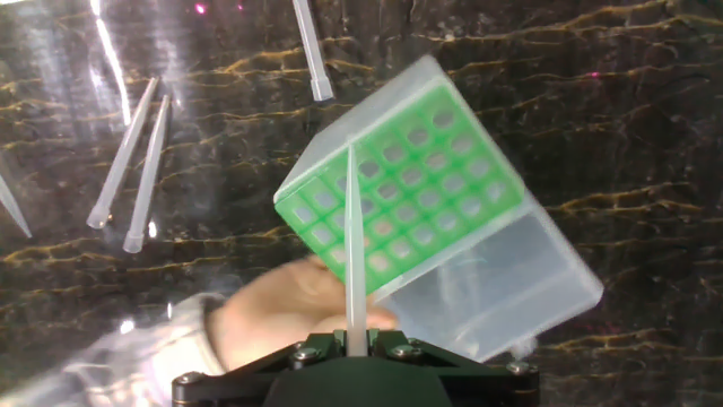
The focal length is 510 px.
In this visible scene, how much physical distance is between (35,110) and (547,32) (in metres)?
0.41

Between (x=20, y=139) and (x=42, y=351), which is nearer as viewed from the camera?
(x=20, y=139)

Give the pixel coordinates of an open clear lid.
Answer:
(496, 287)

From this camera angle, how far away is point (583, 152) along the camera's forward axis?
41.1 cm

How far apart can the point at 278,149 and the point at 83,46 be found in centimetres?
17.0

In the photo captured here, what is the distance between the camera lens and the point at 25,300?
1.666 ft

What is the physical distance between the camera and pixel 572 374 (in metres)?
0.50

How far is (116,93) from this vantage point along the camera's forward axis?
0.42 metres

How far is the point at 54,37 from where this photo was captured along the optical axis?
40.1cm

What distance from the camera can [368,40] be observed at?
38.8cm

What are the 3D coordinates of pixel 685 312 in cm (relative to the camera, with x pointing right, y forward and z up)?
(29.1, 46.5, -10.3)

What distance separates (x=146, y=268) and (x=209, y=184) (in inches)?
4.43

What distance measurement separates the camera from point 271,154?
1.408 ft

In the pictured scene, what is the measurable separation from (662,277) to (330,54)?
0.35 metres

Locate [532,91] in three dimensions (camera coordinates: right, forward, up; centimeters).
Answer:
(12.9, 39.5, 8.3)

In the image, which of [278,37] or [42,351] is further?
[42,351]

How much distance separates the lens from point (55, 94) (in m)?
0.42

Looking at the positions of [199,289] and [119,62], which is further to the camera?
[199,289]
